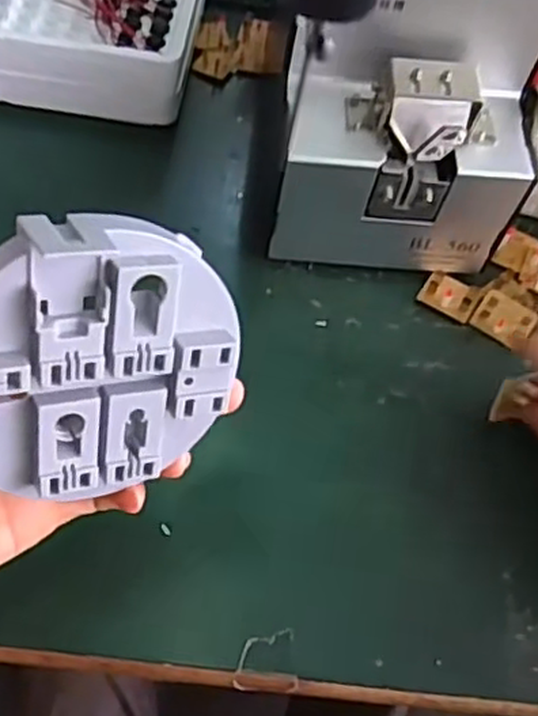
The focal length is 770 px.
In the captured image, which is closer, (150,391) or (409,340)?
(150,391)

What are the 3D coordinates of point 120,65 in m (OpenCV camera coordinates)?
(-0.088, -0.171, 0.461)

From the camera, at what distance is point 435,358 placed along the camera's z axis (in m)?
0.42

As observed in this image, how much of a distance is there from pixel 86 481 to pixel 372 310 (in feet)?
0.73

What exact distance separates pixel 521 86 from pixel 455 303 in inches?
4.48

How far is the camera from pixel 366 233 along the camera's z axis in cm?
42.5

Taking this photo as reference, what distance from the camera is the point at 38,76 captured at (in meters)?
0.46

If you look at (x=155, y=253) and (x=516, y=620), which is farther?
(x=516, y=620)

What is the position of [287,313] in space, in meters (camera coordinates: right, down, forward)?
(0.009, -0.024, 0.434)

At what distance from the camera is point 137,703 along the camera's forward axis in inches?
21.27

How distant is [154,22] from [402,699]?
1.324ft

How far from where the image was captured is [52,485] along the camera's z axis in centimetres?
25.8

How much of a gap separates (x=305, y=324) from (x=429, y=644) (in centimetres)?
19.3

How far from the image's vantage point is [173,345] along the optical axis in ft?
0.83

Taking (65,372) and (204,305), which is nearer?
(65,372)

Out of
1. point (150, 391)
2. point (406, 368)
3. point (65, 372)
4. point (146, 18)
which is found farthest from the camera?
point (146, 18)

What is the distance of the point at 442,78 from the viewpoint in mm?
383

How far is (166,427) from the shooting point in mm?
271

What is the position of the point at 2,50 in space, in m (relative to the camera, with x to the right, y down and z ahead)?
(-0.156, -0.178, 0.451)

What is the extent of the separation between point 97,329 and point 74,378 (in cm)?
1.8

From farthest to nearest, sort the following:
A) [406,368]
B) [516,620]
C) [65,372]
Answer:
[406,368]
[516,620]
[65,372]

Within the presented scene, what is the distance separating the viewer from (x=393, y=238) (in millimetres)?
428

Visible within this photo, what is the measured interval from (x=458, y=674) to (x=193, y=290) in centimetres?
28.5
